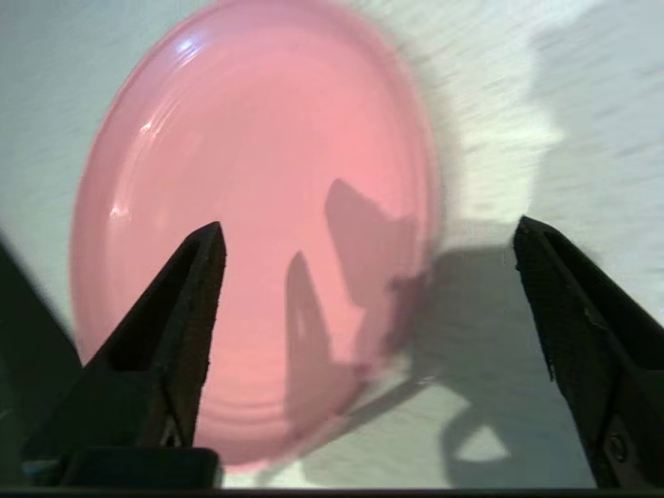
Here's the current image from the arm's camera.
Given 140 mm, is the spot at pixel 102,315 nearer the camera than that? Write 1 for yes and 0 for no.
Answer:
0
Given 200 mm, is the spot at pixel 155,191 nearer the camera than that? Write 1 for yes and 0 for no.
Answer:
0
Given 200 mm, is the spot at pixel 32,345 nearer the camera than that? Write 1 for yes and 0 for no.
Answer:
0
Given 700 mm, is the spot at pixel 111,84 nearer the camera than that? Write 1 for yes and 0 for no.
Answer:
1
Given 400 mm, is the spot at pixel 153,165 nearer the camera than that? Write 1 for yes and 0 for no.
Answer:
1
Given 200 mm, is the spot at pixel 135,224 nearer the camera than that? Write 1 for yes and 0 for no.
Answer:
0
